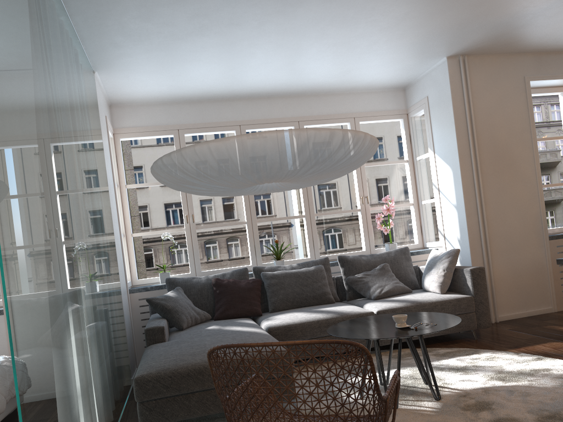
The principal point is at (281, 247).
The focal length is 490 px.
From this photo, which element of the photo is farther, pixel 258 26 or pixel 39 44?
pixel 258 26

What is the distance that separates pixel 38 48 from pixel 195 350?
77.1 inches

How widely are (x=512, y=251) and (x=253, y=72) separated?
3251 millimetres

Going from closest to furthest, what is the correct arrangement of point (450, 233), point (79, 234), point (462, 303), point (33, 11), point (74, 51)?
1. point (33, 11)
2. point (79, 234)
3. point (74, 51)
4. point (462, 303)
5. point (450, 233)

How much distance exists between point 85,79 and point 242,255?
5619cm

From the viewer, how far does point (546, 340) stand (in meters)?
4.09

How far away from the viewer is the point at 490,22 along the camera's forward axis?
4.27m

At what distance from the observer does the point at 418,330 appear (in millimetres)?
2835

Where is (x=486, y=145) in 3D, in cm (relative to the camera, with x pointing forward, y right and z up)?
(509, 214, 107)

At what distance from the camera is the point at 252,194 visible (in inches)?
135

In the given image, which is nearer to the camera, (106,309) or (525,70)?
(106,309)

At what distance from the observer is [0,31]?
1.76 m

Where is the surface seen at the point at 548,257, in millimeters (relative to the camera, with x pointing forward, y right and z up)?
(5202, 2862, -112)

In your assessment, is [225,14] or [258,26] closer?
[225,14]

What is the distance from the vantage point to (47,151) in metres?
2.25

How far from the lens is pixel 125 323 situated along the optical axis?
433 cm

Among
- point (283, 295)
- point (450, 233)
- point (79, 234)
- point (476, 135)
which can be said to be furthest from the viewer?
point (450, 233)

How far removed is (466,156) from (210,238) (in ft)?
185

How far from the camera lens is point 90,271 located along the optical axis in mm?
2951

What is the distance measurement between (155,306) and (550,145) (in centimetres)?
5871

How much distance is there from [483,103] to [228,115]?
273cm

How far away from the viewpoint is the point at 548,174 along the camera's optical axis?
5293 cm

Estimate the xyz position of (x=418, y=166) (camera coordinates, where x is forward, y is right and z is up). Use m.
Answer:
(18.36, 5.16, 3.07)
